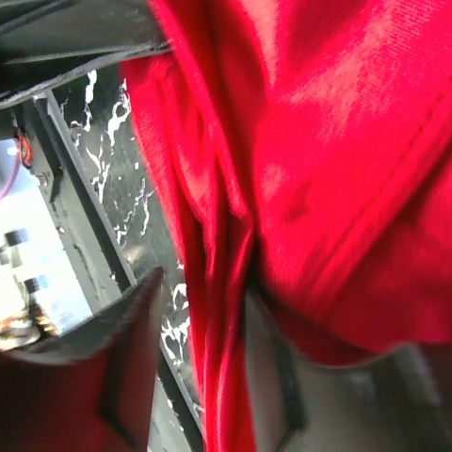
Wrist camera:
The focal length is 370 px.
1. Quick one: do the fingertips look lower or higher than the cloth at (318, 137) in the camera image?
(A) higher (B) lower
B
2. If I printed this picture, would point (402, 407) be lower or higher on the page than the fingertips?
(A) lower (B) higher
A
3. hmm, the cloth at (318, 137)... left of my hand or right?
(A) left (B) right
B
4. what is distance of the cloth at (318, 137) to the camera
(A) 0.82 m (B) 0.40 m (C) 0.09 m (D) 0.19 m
C
